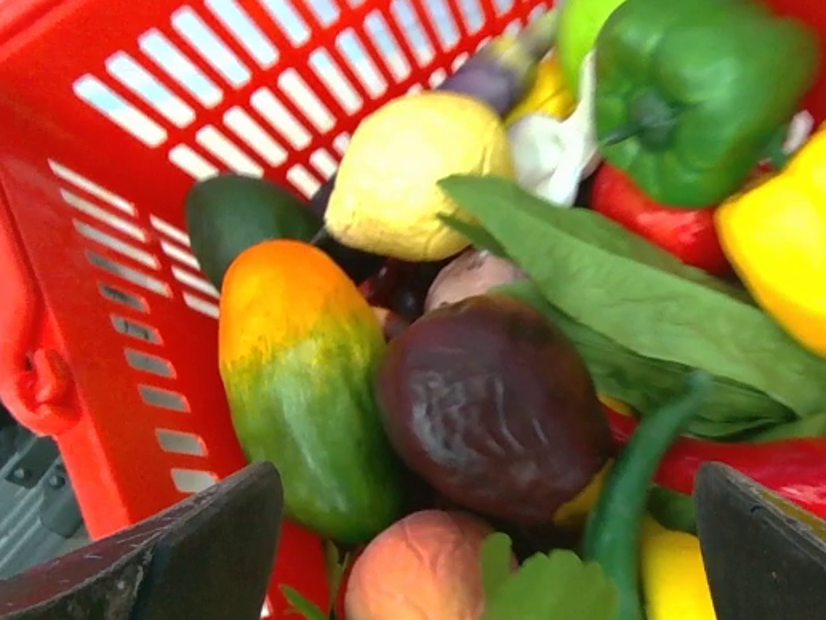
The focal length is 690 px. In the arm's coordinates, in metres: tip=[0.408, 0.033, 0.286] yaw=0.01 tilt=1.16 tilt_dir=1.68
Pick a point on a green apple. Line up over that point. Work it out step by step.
Green apple: pixel (578, 21)
Where the gripper would land: (550, 511)
Offset right in the image ~ 0.014 m
Offset up in the image ~ 0.214 m
Image right, in the arm's axes = (cos(yaw), sin(yaw)) = (cos(0.01), sin(0.01)) = (1.000, 0.010)
Image up, in the arm's axes = (-sin(yaw), cos(yaw)) = (-0.010, 1.000)
Move = offset right * image right + offset up * image up = 0.014 * (1.000, 0.010) + 0.214 * (-0.010, 1.000) = (0.012, 0.214) m
Goal = tip + move = (0.408, 0.033) + (0.012, 0.214) = (0.420, 0.247) m
Distance to move = sqrt(0.012**2 + 0.214**2) = 0.214 m
Lined up before moving (within 0.02 m)? 0.214 >= 0.02, so no
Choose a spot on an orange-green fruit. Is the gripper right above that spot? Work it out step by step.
Orange-green fruit: pixel (300, 334)
Where the gripper would land: (550, 511)
Offset right in the image ~ -0.087 m
Offset up in the image ~ 0.064 m
Image right, in the arm's axes = (cos(yaw), sin(yaw)) = (cos(0.01), sin(0.01)) = (1.000, 0.010)
Image up, in the arm's axes = (-sin(yaw), cos(yaw)) = (-0.010, 1.000)
Move = offset right * image right + offset up * image up = -0.087 * (1.000, 0.010) + 0.064 * (-0.010, 1.000) = (-0.088, 0.063) m
Goal = tip + move = (0.408, 0.033) + (-0.088, 0.063) = (0.320, 0.096) m
Distance to move = sqrt((-0.088)**2 + 0.063**2) = 0.108 m
Lined up (within 0.02 m)? 0.108 >= 0.02, so no
